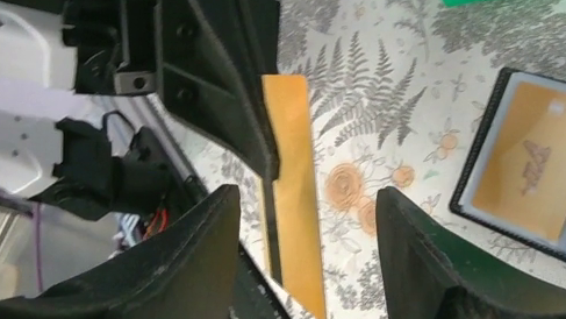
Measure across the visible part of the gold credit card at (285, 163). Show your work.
Physical size: about 8.3 cm
Edges: (279, 75), (296, 299)
Size in the image = sqrt((296 - 279)^2 + (299 - 75)^2) = 225 px
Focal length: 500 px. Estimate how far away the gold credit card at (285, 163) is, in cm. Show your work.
Distance = focal length * physical size / size in the image = 500 * 8.3 / 225 = 18.4 cm
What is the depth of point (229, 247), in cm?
12.2
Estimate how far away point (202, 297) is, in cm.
9.4
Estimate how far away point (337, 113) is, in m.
0.445
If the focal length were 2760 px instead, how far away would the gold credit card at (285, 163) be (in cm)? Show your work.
Distance = focal length * physical size / size in the image = 2760 * 8.3 / 225 = 101.8 cm
